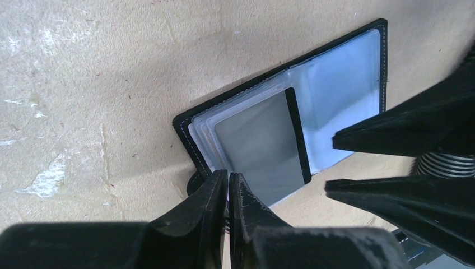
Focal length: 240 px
In a per-half count of items, which half's total, right or left, does the card holder @ (332, 79) not add to?
=> left
I want a half-size crop that includes the part of the card holder @ (332, 79). Which half do I discard, right or left?
=> left
